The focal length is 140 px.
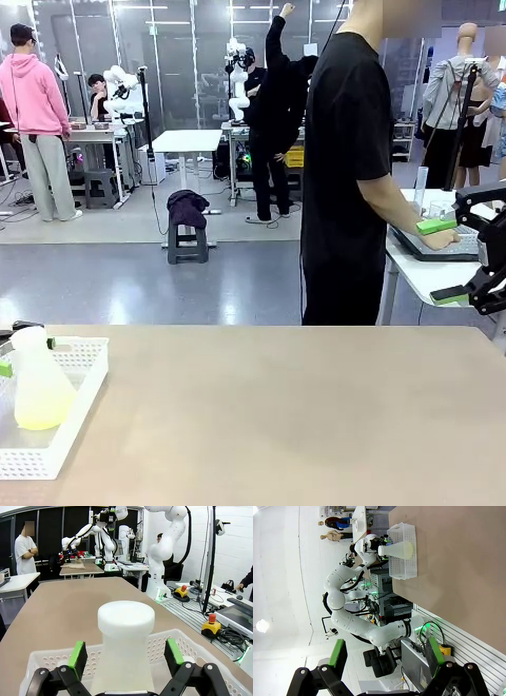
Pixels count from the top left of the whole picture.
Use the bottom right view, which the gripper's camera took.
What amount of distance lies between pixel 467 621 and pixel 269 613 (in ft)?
15.44

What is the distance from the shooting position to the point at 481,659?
50.5 centimetres

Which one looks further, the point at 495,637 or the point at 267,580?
the point at 267,580

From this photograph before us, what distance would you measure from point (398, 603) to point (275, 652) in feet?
11.76

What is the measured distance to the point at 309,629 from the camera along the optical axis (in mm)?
3957

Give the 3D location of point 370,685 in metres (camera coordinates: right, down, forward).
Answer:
(-0.099, 0.831, 1.286)

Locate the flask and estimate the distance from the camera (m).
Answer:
(400,548), 0.671 m

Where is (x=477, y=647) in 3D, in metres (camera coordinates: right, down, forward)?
(0.446, 0.201, 0.530)

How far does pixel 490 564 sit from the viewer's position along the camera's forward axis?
31.7cm

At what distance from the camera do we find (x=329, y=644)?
3688 millimetres

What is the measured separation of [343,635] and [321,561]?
217.7 centimetres

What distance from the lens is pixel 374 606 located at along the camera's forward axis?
2103 mm

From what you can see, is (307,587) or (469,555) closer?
(469,555)

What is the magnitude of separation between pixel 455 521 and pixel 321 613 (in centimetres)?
412.4

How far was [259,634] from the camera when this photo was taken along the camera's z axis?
3.43 m

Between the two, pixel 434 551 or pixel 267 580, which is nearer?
pixel 434 551

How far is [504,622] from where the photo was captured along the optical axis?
0.29 m

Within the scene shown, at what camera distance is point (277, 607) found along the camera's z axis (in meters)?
3.45
